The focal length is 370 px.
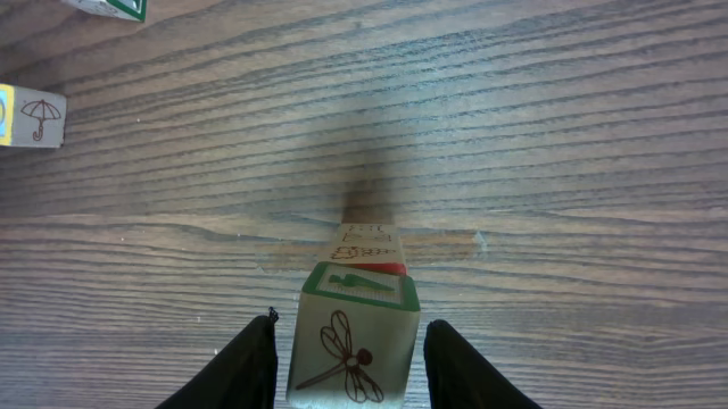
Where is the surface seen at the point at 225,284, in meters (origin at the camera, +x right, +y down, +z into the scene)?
(-0.080, 0.048, 0.217)

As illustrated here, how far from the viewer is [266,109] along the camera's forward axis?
0.665 ft

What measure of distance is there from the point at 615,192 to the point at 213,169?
0.222 m

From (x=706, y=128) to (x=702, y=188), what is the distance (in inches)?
1.22

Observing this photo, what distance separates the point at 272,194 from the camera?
0.209 metres

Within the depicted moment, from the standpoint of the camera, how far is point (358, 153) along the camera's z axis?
0.666 ft

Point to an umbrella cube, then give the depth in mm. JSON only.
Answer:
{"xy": [27, 115], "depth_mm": 187}

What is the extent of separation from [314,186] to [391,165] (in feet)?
0.146

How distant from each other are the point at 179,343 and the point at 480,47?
243 millimetres

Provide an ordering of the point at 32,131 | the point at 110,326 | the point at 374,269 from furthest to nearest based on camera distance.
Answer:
the point at 110,326
the point at 32,131
the point at 374,269

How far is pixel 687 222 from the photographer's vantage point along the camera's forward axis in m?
0.198

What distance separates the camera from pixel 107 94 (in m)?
0.207

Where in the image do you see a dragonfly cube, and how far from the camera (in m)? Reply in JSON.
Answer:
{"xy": [353, 347], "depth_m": 0.083}

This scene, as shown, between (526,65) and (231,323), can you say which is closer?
(526,65)

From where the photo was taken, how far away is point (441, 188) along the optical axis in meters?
0.203

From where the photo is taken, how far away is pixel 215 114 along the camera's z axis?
20.5 cm

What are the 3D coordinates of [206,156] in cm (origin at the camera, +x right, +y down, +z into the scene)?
(-8.7, -2.7, 20.8)

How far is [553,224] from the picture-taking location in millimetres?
202

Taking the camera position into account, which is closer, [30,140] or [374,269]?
[374,269]
